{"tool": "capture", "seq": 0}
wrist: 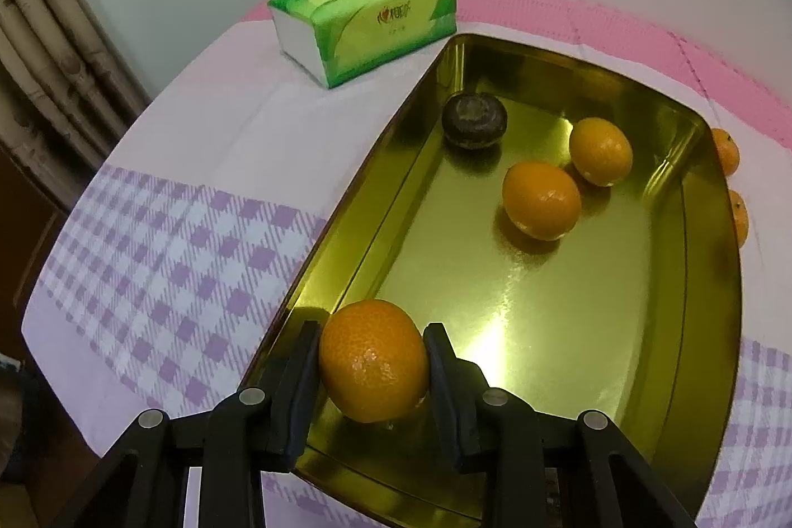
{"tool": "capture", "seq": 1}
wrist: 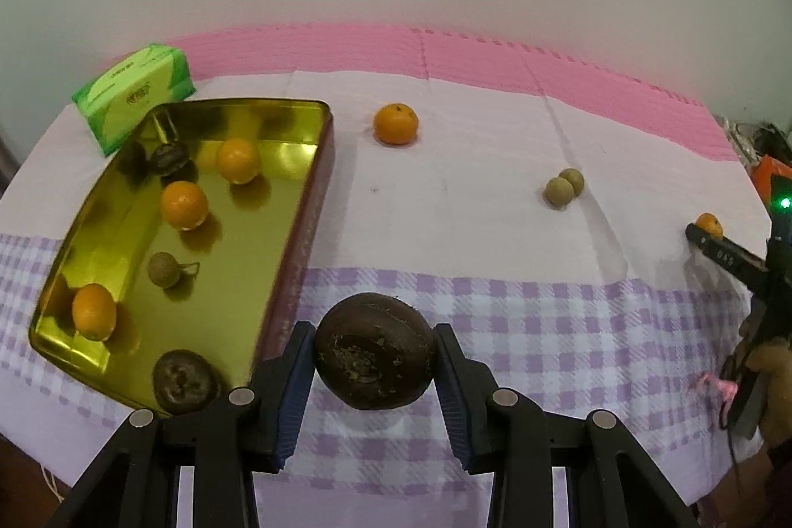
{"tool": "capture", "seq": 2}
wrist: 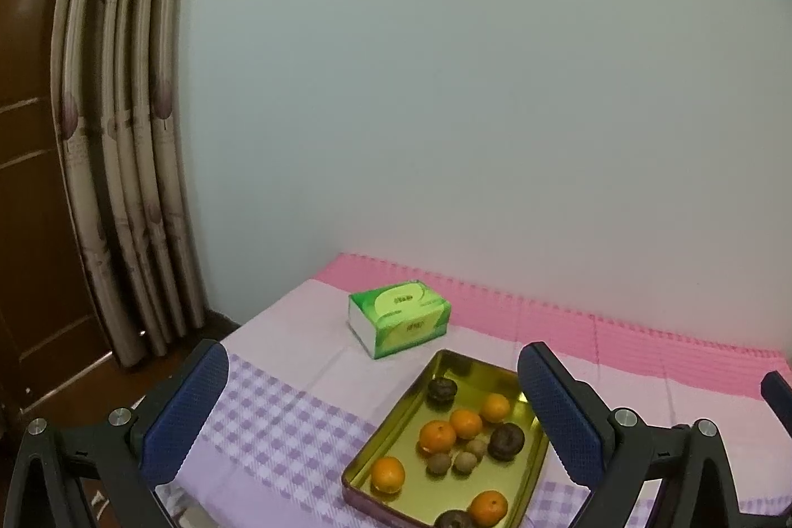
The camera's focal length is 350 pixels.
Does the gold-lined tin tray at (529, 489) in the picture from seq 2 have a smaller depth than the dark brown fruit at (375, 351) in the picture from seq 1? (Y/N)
N
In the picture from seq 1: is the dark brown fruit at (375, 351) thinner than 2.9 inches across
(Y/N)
Y
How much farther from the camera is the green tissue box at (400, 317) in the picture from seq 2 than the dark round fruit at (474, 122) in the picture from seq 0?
12.2 inches
